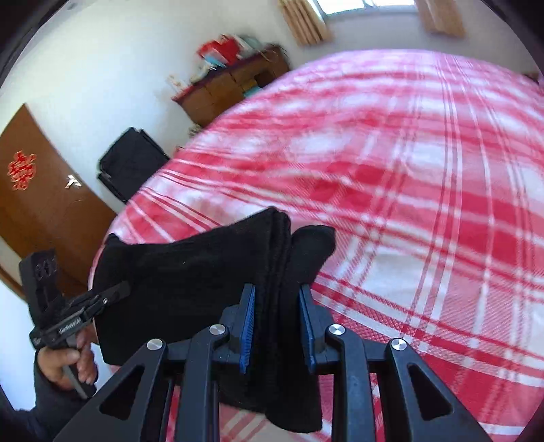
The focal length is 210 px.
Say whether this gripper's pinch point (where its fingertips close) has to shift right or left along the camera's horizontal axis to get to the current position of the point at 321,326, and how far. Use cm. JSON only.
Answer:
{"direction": "right", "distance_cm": 2.0}

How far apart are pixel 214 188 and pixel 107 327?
25.8cm

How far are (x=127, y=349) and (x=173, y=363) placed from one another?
0.167m

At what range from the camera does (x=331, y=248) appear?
0.153 m

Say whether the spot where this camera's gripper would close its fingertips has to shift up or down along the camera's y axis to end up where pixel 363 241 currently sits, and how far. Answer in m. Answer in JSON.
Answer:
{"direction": "up", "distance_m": 0.030}

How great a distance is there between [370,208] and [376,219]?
14mm

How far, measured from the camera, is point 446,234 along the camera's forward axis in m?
0.131

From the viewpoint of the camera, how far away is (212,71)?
1.418 m

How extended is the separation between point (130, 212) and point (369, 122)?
21.67 inches

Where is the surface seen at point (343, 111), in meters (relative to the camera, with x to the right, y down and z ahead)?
(0.129, -0.227, 0.322)

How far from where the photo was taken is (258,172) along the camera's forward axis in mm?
298

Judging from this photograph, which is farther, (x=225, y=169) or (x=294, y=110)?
(x=294, y=110)

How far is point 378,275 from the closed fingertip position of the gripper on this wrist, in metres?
0.081

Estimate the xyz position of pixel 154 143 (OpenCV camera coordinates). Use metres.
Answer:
(-1.108, -0.845, 1.589)

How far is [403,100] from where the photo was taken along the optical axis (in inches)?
10.80

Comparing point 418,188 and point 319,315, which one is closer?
point 319,315

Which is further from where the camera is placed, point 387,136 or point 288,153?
point 288,153

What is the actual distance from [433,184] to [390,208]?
0.060 m

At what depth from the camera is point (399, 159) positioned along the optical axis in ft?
0.652

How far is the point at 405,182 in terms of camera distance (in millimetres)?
179

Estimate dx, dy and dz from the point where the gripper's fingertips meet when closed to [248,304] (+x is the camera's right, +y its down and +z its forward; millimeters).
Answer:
(-12, -4, -39)

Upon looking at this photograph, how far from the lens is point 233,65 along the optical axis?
1.404 m

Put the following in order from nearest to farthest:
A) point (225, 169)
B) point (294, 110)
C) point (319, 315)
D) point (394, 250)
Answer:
1. point (319, 315)
2. point (394, 250)
3. point (225, 169)
4. point (294, 110)

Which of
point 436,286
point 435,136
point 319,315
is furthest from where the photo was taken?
point 435,136

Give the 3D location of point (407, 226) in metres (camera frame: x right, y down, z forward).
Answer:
(0.115, -0.006, 0.153)

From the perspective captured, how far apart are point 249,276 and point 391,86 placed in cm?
50.5

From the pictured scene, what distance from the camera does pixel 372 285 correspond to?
142 millimetres
